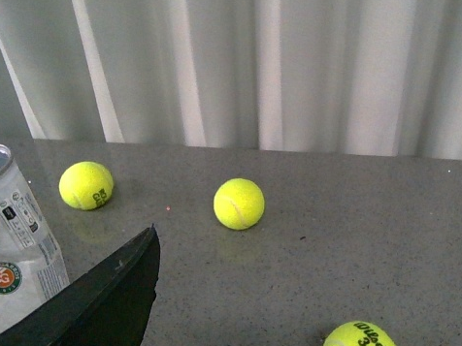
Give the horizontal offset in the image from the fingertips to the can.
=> left: 0.195 m
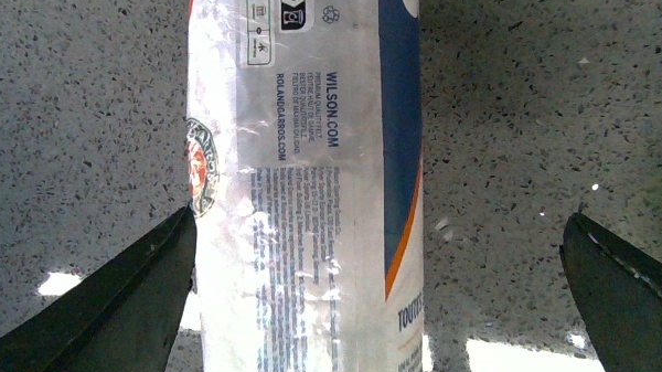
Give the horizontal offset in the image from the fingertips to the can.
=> left: 0.015 m
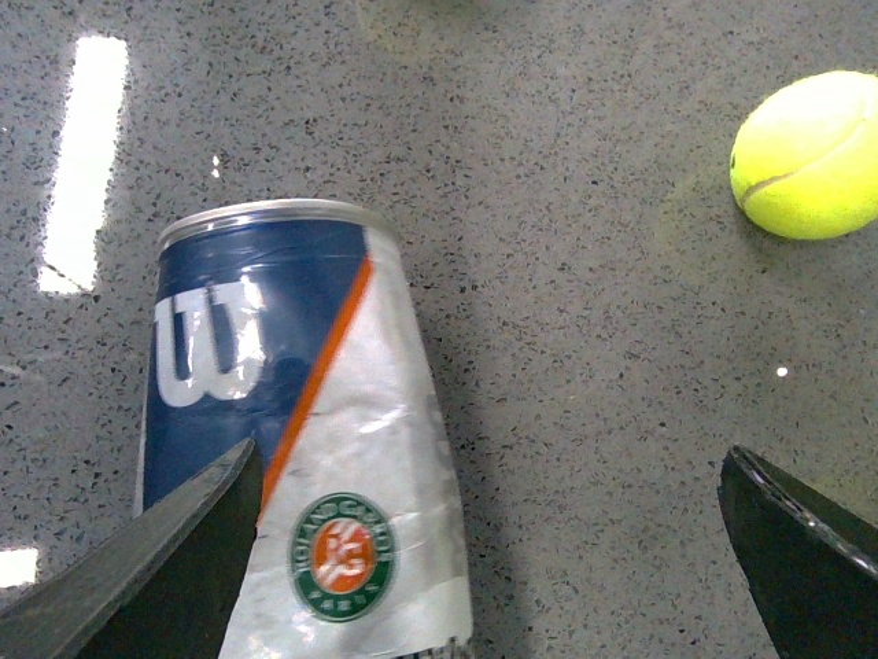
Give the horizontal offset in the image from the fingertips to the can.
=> left: 0.047 m
